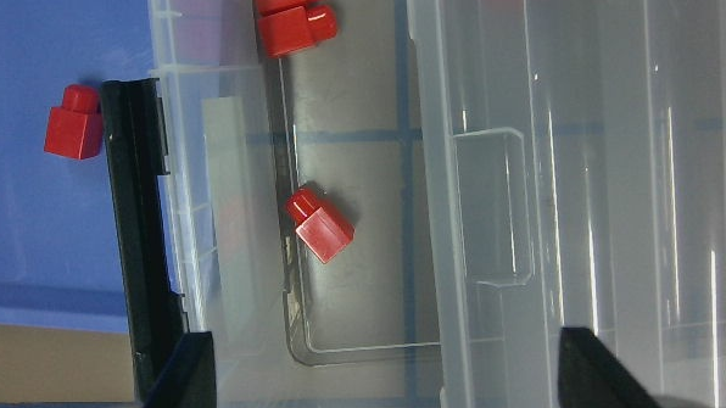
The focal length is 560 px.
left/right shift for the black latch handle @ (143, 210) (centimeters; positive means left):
12
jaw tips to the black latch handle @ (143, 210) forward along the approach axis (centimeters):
15
